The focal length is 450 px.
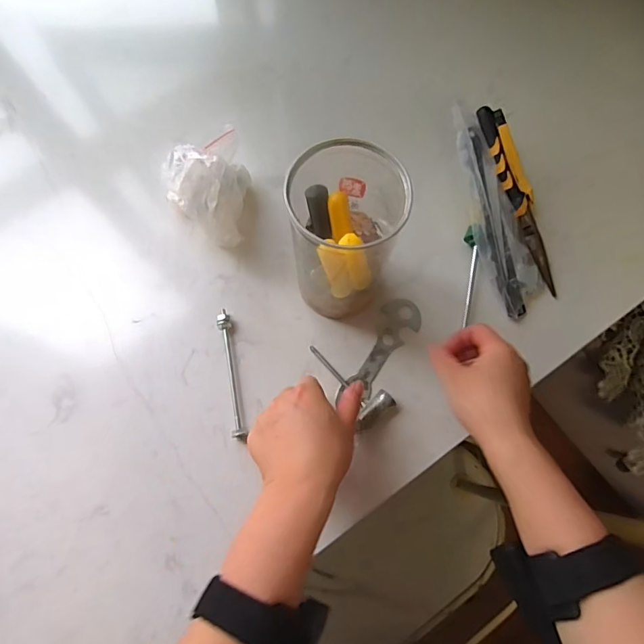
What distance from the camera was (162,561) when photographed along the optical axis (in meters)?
0.399

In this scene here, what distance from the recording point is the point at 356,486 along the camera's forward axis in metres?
0.414

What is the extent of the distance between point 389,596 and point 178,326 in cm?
70.6

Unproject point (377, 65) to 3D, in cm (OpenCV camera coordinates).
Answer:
(6.7, -30.9, 54.6)

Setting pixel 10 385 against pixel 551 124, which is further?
pixel 551 124

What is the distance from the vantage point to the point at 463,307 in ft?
1.509

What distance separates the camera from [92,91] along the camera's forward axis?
1305mm

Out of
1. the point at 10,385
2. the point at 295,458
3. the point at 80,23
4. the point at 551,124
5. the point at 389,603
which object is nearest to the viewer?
the point at 295,458

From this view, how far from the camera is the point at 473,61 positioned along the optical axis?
0.543 meters

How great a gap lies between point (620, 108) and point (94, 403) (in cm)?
67.2

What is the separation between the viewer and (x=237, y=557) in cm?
27.8

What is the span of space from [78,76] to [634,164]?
1376 mm

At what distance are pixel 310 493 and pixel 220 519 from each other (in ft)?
0.494

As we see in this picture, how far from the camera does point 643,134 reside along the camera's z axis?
0.528 metres

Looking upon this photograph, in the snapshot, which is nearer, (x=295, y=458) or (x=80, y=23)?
(x=295, y=458)

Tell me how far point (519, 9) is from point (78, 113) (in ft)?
4.003

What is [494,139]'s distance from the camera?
45.0 cm

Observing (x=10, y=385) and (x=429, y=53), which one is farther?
(x=429, y=53)

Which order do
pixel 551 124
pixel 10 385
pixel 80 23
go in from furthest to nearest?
pixel 80 23, pixel 551 124, pixel 10 385

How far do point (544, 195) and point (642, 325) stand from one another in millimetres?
287

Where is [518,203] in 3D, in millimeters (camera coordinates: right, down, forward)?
(196, -118, 451)

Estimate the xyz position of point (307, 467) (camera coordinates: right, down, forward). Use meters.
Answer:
(-0.010, 0.101, 0.313)

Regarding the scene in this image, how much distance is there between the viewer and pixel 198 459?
1.392ft
